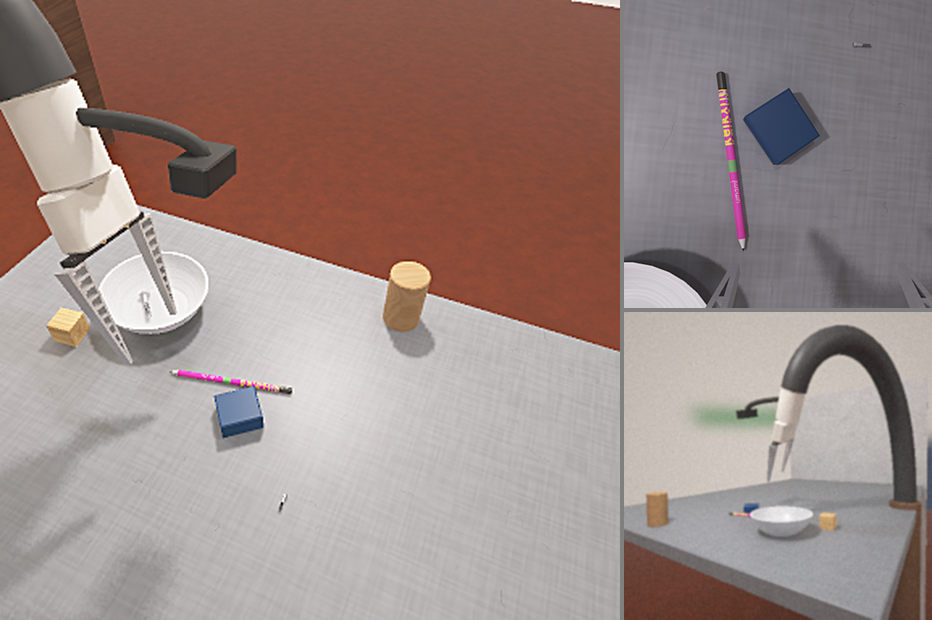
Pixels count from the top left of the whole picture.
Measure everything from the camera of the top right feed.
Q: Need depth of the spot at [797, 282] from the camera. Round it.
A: 11 inches or so.
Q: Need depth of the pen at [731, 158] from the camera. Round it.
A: Looks like 10 inches.
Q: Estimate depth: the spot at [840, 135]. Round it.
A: I'd estimate 11 inches.
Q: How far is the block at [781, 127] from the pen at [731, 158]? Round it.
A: ~2 inches
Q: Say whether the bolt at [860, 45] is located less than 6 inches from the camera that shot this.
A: Nope
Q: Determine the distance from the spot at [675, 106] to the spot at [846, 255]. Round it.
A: The distance is about 8 inches.
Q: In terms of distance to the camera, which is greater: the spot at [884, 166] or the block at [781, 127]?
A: It would be the spot at [884, 166].
